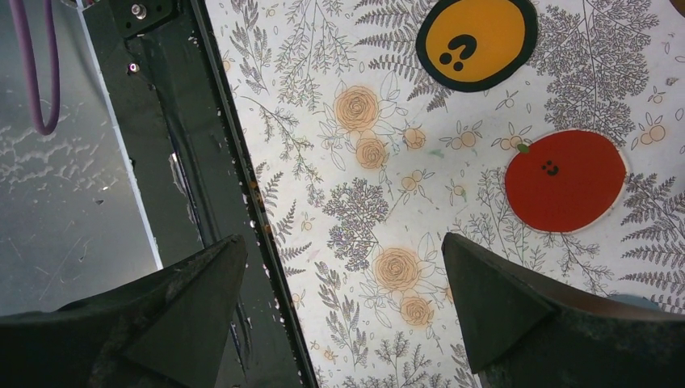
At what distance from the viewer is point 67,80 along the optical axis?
0.385 meters

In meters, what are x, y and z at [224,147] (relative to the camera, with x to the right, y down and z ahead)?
(-0.121, -0.050, 0.346)

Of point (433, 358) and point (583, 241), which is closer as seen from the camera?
point (583, 241)

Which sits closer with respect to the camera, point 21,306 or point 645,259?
point 645,259

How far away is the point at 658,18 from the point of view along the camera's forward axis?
0.816ft

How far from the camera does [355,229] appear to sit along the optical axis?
321 mm

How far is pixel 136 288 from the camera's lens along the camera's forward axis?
0.089 m

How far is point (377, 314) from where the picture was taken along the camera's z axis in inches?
12.74

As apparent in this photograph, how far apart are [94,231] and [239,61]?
0.854 feet

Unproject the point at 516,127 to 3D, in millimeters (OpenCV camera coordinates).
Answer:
(137, -57, 279)

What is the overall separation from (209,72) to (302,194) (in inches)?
6.00

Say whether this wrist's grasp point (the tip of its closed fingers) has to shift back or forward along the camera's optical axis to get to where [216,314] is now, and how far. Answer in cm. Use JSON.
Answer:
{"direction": "back", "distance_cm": 3.4}

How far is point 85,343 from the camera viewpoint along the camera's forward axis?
59 mm

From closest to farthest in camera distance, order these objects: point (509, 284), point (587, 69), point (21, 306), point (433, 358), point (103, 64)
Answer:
1. point (509, 284)
2. point (587, 69)
3. point (433, 358)
4. point (103, 64)
5. point (21, 306)

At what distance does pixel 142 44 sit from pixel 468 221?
365mm

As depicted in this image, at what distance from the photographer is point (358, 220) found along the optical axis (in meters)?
0.320

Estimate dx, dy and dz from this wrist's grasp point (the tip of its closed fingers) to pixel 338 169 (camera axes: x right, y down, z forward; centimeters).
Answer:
(-0.6, -4.4, 17.0)

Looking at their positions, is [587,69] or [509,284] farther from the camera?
[587,69]

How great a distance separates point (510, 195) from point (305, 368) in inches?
10.00

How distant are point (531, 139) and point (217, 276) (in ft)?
0.852

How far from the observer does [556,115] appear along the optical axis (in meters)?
0.271

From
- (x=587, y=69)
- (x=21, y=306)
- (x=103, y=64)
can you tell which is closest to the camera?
(x=587, y=69)

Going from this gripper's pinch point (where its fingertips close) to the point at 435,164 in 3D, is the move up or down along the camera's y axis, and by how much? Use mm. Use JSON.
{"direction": "up", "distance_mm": 47}

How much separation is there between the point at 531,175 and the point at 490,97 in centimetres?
7.1

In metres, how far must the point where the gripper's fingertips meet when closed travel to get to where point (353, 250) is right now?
0.177

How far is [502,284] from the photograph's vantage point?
9.4 centimetres

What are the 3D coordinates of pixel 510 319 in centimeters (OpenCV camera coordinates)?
(4.2, 3.1, 8.9)
